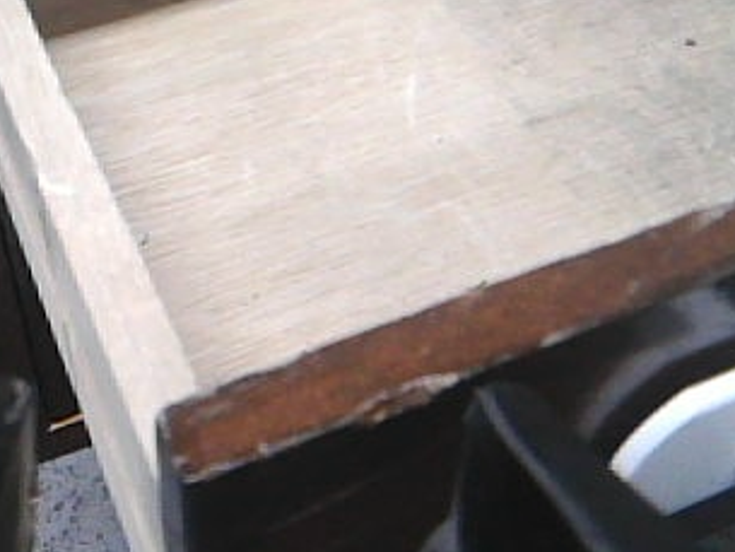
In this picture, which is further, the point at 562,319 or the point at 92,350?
the point at 92,350

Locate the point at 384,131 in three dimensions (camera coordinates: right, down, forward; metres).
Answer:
(0.004, -0.030, 0.248)

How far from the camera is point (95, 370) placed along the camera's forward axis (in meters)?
0.15

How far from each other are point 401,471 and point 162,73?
0.469 ft

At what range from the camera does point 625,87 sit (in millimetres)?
264

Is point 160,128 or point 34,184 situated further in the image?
point 160,128

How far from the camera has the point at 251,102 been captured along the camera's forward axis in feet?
0.82

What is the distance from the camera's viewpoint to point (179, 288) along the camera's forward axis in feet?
0.72

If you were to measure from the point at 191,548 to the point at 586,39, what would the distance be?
183 mm

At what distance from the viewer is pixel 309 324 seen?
217 mm

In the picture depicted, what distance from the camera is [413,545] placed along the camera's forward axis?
0.483 feet

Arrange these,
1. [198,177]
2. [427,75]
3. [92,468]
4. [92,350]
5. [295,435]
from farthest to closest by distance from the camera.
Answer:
[92,468], [427,75], [198,177], [92,350], [295,435]

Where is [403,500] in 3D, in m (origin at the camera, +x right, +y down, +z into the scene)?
(0.004, 0.025, 0.137)

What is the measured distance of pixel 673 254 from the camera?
0.14 metres

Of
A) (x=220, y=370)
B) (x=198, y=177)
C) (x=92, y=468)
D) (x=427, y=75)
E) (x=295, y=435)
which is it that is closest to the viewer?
(x=295, y=435)

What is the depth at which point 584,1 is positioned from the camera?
0.28 metres

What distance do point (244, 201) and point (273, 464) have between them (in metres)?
0.12

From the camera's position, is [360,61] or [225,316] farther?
[360,61]

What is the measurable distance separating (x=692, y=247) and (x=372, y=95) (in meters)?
0.13

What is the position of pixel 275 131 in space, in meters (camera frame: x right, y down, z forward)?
(-0.019, -0.030, 0.245)

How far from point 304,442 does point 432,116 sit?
14.4 centimetres

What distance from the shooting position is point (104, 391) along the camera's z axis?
15.3 cm

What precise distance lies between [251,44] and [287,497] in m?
0.15
